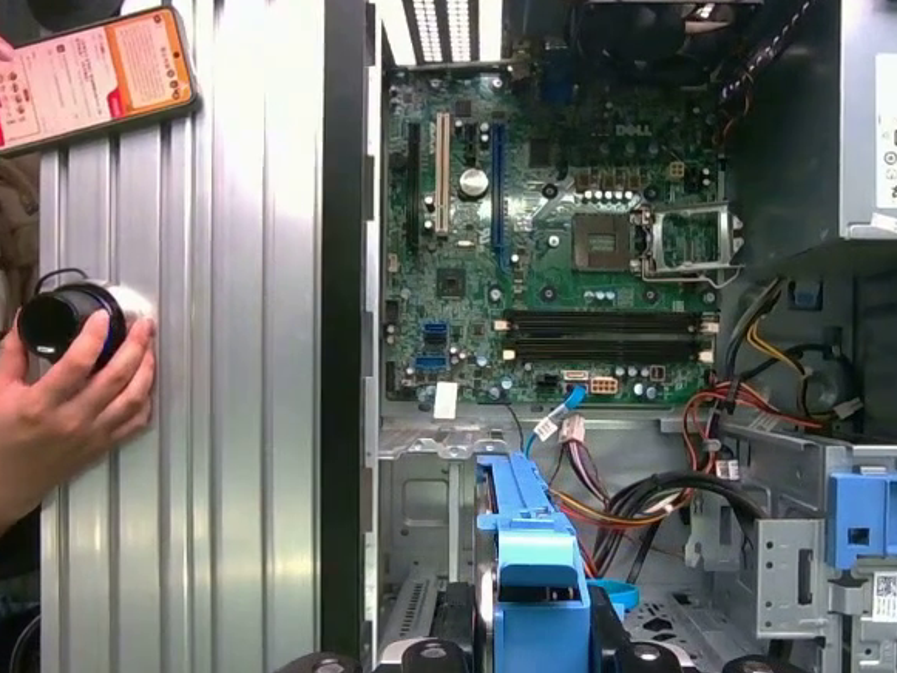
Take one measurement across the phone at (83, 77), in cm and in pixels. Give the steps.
Real size ≈ 7.8 cm
Opposite edges: (72, 33), (97, 129)
Apparent size = sqrt((97 - 72)^2 + (129 - 33)^2) = 99 px
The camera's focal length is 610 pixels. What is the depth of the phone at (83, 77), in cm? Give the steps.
Distance = focal length * real size / apparent size = 610 * 7.8 / 99 = 48.1 cm
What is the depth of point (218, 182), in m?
0.47
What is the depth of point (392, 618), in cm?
38.0
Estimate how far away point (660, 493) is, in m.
0.42
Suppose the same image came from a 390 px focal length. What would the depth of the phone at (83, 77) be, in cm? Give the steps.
Distance = focal length * real size / apparent size = 390 * 7.8 / 99 = 30.7 cm
